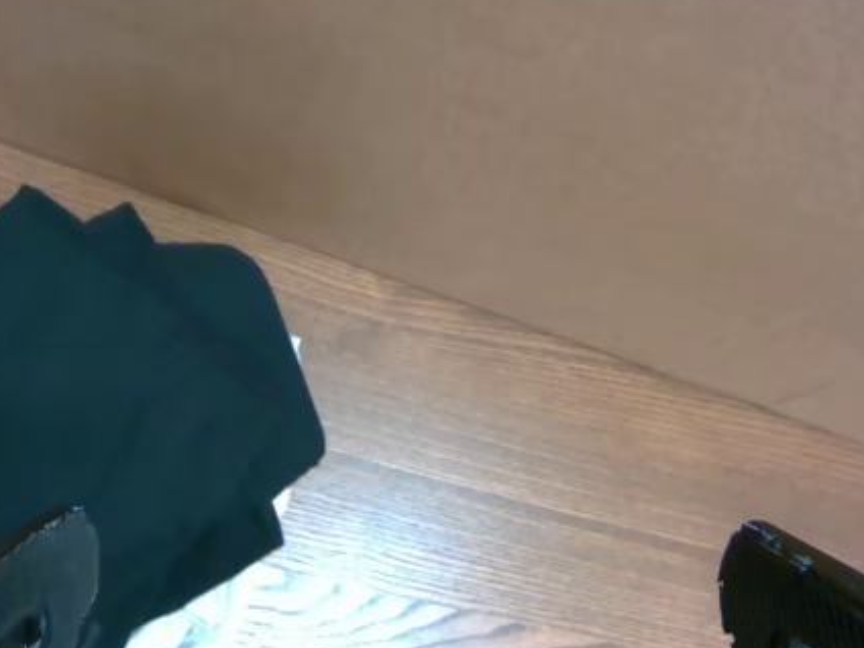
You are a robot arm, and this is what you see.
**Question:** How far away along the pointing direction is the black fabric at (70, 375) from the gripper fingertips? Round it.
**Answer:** approx. 0.17 meters

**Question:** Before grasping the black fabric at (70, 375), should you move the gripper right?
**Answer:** no

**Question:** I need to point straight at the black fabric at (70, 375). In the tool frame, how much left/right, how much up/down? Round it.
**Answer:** 0.15 meters to the left and 0.08 meters down

